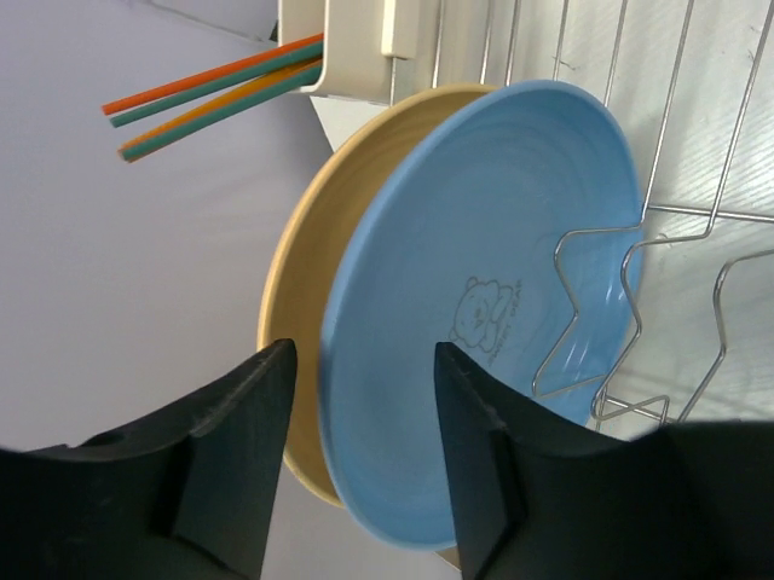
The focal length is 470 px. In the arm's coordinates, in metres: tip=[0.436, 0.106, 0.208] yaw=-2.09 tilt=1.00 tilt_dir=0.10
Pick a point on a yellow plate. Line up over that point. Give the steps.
Yellow plate: pixel (327, 216)
Going straight down, the gripper lands at: (364, 351)
Gap right in the picture ≈ -0.022 m
Gap up in the picture ≈ 0.043 m
Picture right, in the arm's axes = (cos(yaw), sin(yaw)) = (cos(-2.09), sin(-2.09)) = (-0.496, -0.868)
Picture up, in the arm's axes = (-sin(yaw), cos(yaw)) = (0.868, -0.496)
Move = gap right * picture right + gap up * picture up = -0.022 * (-0.496, -0.868) + 0.043 * (0.868, -0.496) = (0.048, -0.002) m
New position = tip + move = (0.436, 0.106) + (0.048, -0.002) = (0.484, 0.104) m
Length of the move = sqrt(0.048^2 + (-0.002)^2) = 0.048 m
Lined up already (within 0.02 m)? 0.048 >= 0.02, so no
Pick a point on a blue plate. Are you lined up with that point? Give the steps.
Blue plate: pixel (448, 260)
Going straight down, the gripper lands at: (364, 351)
Gap right in the picture ≈ -0.007 m (measured in the arm's xy plane; from this camera angle, the point appears right of the landing spot)
Gap up in the picture ≈ 0.027 m
Picture right, in the arm's axes = (cos(yaw), sin(yaw)) = (cos(-2.09), sin(-2.09)) = (-0.496, -0.868)
Picture up, in the arm's axes = (-sin(yaw), cos(yaw)) = (0.868, -0.496)
Move = gap right * picture right + gap up * picture up = -0.007 * (-0.496, -0.868) + 0.027 * (0.868, -0.496) = (0.027, -0.007) m
New position = tip + move = (0.436, 0.106) + (0.027, -0.007) = (0.463, 0.099) m
Length of the move = sqrt(0.027^2 + (-0.007)^2) = 0.028 m
Lined up (within 0.02 m)? 0.028 >= 0.02, so no
